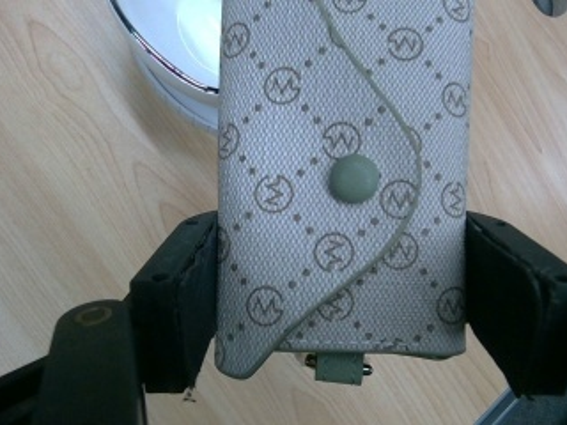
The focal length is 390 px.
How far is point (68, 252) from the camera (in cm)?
21.7
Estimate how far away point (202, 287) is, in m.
0.078
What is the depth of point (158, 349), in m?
0.068
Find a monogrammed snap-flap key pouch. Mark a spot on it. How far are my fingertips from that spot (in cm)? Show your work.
Where the fingertips would meet: at (336, 234), depth: about 11.2 cm
Monogrammed snap-flap key pouch: at (342, 177), depth: about 8.2 cm
Ahead = object depth - fingertip depth = 8.2 - 11.2 = -3.0 cm
Right of the fingertips: about -0.1 cm
Down from the fingertips: about -1.4 cm
Total distance = sqrt(ahead^2 + right^2 + down^2) = sqrt((-3.0)^2 + (-0.1)^2 + (-1.4)^2) = 3.3 cm
